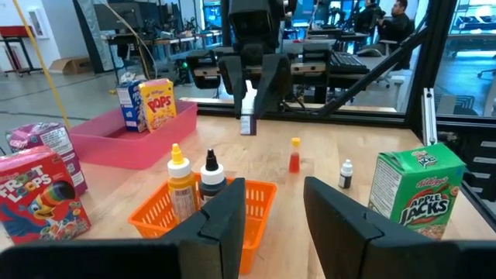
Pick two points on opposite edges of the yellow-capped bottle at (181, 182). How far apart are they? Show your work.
Physical size ≈ 3.4 cm
Edges: (168, 184), (196, 180)
Apparent size = sqrt((196 - 168)^2 + (184 - 180)^2) = 28 px
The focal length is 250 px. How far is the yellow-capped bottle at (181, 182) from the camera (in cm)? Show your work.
Depth = focal length * physical size / apparent size = 250 * 3.4 / 28 = 30.4 cm
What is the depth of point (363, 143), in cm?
56.3
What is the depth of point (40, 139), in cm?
35.1
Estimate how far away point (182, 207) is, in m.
0.321
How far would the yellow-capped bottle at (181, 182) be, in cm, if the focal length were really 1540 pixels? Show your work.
Depth = focal length * physical size / apparent size = 1540 * 3.4 / 28 = 187.0 cm
